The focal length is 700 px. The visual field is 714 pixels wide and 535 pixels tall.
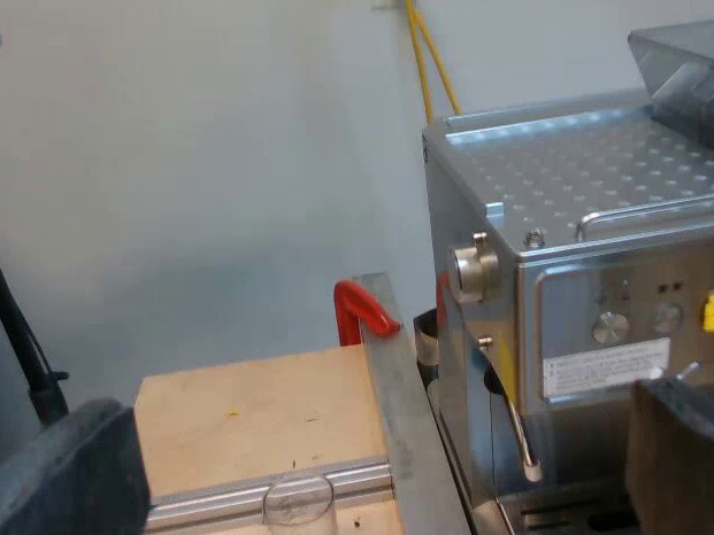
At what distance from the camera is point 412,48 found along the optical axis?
47.14 inches

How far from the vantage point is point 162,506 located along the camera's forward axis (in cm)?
62.5

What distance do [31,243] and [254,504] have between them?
87.5cm

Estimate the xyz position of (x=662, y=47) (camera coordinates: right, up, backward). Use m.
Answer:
(0.197, 0.142, -0.453)

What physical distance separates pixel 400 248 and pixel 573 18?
1.667ft

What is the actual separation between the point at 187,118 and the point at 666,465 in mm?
1196

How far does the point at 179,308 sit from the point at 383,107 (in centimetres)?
55.3

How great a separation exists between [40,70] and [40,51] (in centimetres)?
3.1

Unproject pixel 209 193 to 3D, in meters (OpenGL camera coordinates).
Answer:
(-0.267, 0.135, -1.279)

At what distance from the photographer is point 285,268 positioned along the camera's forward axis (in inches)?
53.53

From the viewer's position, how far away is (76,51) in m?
1.153

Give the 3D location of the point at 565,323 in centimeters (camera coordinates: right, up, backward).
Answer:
(10.6, -2.8, -35.2)

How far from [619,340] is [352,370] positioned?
492 mm

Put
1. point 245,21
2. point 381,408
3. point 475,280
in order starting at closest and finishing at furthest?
point 475,280 → point 381,408 → point 245,21

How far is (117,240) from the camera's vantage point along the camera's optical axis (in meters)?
1.303

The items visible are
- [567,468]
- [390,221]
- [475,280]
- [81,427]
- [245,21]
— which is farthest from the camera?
[390,221]

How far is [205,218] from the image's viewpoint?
4.266ft

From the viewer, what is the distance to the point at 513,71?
123.8 centimetres

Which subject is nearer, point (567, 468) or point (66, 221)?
point (567, 468)

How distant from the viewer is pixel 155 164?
49.08 inches

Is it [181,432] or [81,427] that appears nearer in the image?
[81,427]

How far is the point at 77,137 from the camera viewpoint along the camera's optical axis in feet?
3.985
